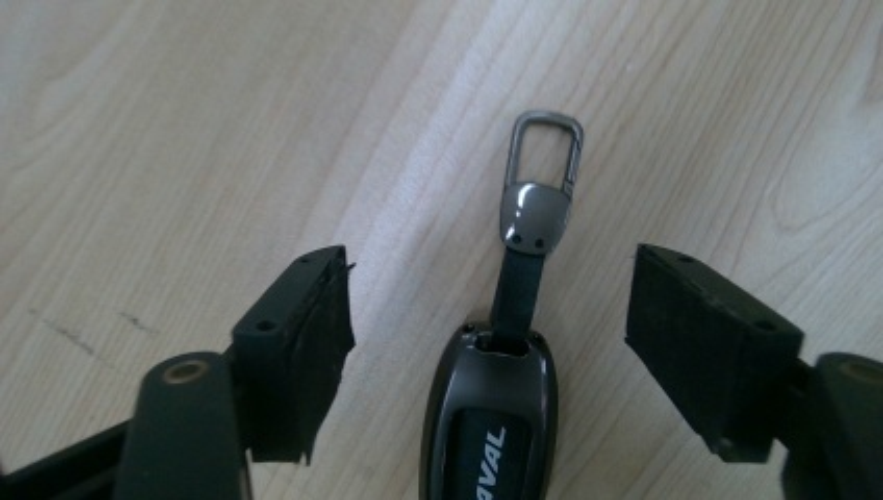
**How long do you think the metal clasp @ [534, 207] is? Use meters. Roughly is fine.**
0.04

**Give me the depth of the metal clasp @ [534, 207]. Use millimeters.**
136

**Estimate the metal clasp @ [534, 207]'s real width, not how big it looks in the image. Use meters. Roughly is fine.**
0.02

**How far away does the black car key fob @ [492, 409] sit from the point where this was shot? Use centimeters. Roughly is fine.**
13

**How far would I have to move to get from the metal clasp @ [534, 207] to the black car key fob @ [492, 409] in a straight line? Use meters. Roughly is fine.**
0.06

